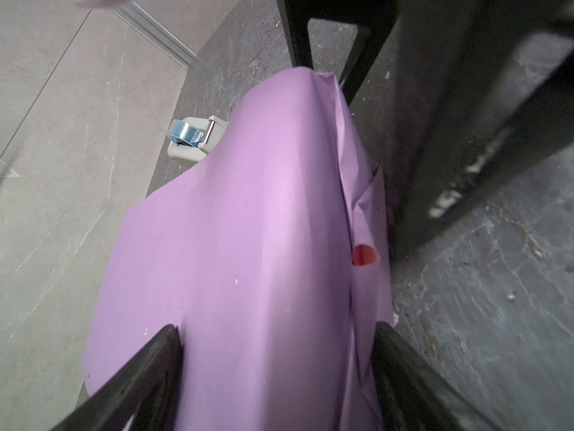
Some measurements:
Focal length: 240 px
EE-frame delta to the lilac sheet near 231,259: 1.4 cm left, 3.7 cm up, 0.2 cm forward
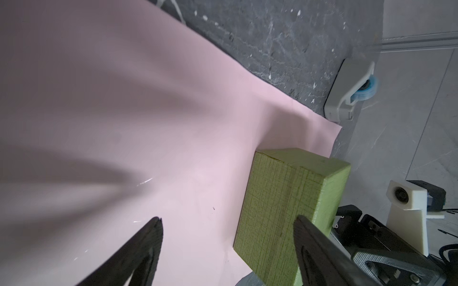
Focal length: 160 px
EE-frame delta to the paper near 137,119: 5.3 cm left, 5.3 cm up, 2.8 cm forward
